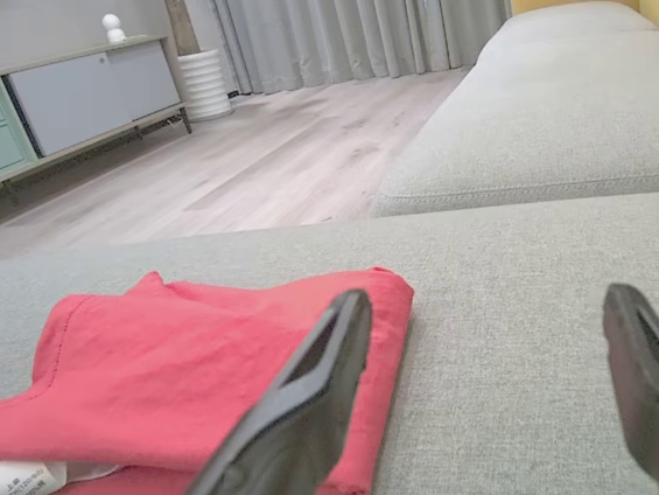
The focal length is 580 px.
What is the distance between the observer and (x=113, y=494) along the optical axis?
265mm

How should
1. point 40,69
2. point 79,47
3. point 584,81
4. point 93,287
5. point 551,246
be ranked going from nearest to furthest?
point 551,246
point 93,287
point 584,81
point 40,69
point 79,47

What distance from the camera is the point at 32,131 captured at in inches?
96.20

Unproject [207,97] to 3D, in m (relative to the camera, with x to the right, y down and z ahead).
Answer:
(-0.649, -0.829, 3.467)

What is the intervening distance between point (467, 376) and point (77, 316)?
22.3cm

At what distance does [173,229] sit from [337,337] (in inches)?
71.82

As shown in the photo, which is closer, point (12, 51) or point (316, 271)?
point (316, 271)

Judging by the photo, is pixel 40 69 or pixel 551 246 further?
pixel 40 69

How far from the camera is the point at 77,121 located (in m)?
2.63

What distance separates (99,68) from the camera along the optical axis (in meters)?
2.75

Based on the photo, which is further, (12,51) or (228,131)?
(228,131)

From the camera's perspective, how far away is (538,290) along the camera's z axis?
12.55 inches

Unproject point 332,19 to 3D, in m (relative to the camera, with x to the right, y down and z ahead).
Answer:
(0.033, -1.449, 3.787)

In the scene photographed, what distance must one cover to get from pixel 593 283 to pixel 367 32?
3.70m

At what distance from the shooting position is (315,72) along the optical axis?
3.98 meters

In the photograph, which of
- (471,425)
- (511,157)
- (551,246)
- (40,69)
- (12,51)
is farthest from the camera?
(12,51)

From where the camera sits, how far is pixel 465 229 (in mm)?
436

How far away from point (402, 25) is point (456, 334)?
365.0cm

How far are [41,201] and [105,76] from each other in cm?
62.7

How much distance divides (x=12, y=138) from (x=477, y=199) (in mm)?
2190

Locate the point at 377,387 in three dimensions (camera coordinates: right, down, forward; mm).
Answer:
(21, 62, 259)

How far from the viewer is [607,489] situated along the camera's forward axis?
0.20 m

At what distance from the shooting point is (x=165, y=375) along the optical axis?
0.28m
